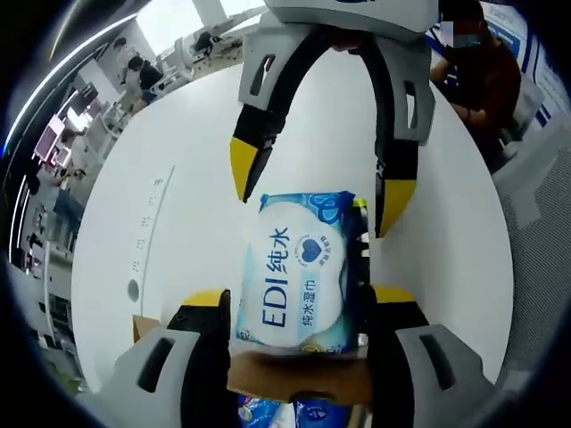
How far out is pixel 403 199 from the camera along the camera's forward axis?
10.0 cm

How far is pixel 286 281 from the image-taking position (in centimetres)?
12.5

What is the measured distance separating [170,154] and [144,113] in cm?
52.2

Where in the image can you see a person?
(486, 76)

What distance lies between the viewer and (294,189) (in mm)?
231

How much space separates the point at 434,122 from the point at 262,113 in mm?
311

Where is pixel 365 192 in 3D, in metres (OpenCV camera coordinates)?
(0.085, -0.017, 0.212)

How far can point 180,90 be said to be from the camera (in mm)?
523

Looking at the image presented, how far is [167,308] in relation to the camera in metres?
0.192

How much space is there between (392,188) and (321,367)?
0.514 feet

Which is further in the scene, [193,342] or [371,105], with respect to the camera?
[371,105]

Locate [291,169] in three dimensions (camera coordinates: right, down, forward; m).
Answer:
(-0.003, -0.049, 0.245)

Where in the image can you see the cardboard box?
(299, 379)

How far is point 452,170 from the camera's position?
0.197 meters

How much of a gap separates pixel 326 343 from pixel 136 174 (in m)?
0.510

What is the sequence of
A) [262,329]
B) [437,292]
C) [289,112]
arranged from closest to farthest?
[262,329]
[437,292]
[289,112]

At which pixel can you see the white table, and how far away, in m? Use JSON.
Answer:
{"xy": [178, 223], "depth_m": 0.247}

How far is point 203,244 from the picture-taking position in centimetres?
22.4

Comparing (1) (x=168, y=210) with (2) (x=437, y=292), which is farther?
(1) (x=168, y=210)

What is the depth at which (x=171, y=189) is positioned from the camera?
0.924ft
